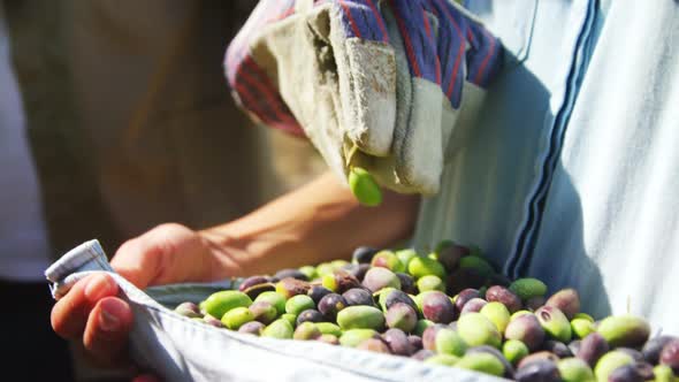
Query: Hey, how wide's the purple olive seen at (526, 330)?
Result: 0.7 inches.
